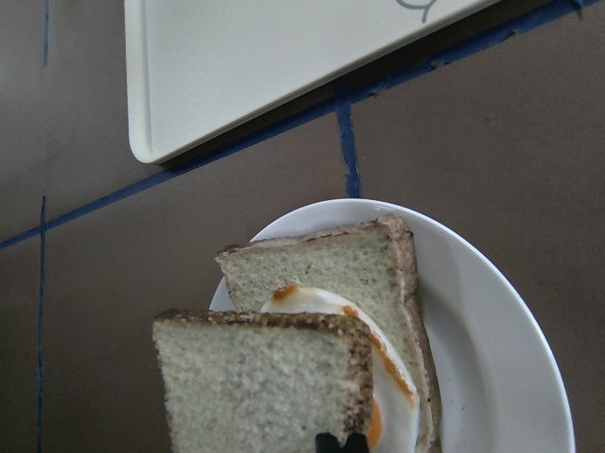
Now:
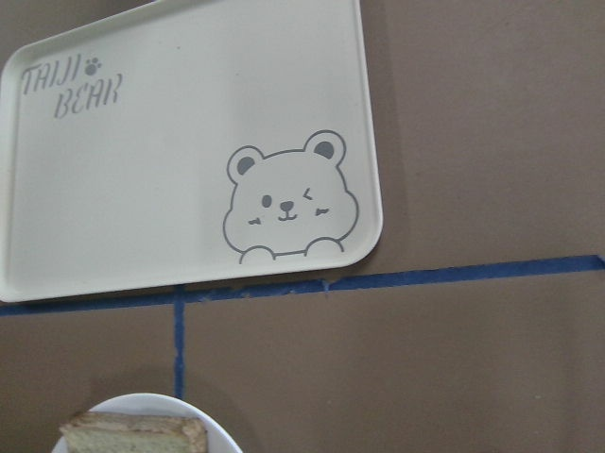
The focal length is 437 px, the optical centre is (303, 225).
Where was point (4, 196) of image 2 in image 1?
[137, 64]
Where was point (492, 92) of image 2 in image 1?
out of view
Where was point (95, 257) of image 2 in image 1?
[234, 91]
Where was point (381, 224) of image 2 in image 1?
out of view
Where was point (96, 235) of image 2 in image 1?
[233, 67]
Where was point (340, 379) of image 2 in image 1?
out of view
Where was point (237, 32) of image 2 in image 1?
out of view
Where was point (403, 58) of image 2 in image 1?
out of view
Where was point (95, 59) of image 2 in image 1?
out of view
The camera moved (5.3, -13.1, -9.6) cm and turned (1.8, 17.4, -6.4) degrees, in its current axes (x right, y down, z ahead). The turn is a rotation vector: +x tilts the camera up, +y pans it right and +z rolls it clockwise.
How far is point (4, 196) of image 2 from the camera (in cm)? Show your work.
In image 1: (137, 64)
Lens distortion: small
Without the rotation = (137, 64) rotated by (-1.8, -17.4, 6.4) degrees = (-13, 24)
Shift in y = 24 - 196 = -172 px
Pixels from centre = 24 - 225 = -201 px
Depth = (focal length * move down - pixels from centre * move ahead) / shift = (437 * (-13.1) - (-201) * (-9.6)) / (-172) = (-5724.7 - 1929.6) / (-172) = -7654.3 / (-172) = 44.5 cm
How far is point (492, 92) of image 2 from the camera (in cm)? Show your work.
In image 1: out of view, so can't triangulate
Depth ≈ 31.9 cm
